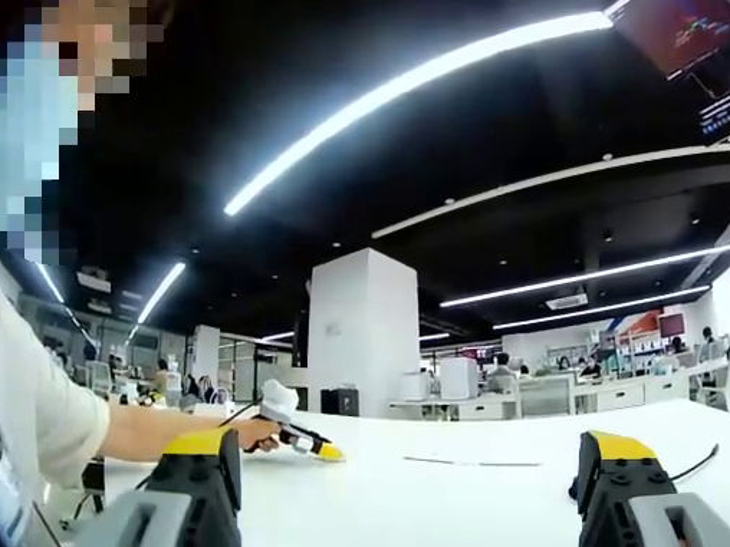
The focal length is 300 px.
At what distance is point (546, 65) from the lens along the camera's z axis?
1.544 m

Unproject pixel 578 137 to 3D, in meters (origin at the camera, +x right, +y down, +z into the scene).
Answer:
(1.862, -1.327, 2.060)

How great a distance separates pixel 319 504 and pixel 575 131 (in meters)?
3.017

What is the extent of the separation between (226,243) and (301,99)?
8.065ft

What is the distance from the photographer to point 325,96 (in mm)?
2047

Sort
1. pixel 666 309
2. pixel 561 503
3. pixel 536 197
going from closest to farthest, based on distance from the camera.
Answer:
1. pixel 561 503
2. pixel 536 197
3. pixel 666 309

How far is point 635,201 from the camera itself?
2476 mm

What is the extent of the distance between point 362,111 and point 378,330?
244.1 centimetres

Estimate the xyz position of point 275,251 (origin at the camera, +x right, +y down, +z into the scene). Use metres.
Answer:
(-1.261, -0.316, 4.128)

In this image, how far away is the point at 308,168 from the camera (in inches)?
110.14

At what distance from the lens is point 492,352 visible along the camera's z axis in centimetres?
514.8

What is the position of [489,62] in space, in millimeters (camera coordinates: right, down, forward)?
(812, -1571, 1672)

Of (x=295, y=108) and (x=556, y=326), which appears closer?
(x=295, y=108)

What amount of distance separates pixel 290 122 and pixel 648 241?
16.170 feet

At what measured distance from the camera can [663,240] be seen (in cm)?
291.7

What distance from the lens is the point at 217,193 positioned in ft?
9.835

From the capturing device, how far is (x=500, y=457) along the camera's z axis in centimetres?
47.1

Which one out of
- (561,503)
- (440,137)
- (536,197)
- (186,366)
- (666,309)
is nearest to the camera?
(561,503)

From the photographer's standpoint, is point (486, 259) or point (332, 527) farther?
point (486, 259)

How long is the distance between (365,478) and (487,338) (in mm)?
5382

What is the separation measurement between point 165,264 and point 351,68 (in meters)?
4.293

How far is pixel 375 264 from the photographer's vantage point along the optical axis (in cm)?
382.2

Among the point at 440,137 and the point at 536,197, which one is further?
the point at 536,197
